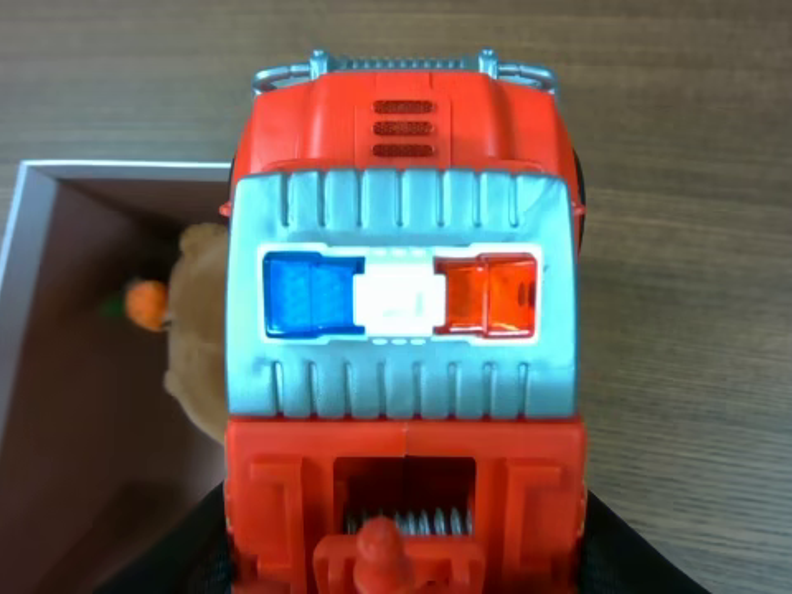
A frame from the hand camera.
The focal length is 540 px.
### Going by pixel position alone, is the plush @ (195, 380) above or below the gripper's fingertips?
above

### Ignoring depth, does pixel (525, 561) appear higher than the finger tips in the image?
no

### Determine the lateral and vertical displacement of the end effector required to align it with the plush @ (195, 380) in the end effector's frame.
7.3 centimetres left, 3.3 centimetres down

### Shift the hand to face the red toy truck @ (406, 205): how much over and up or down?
0.1 centimetres right, 5.3 centimetres up

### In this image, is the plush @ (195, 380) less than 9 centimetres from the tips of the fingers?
no

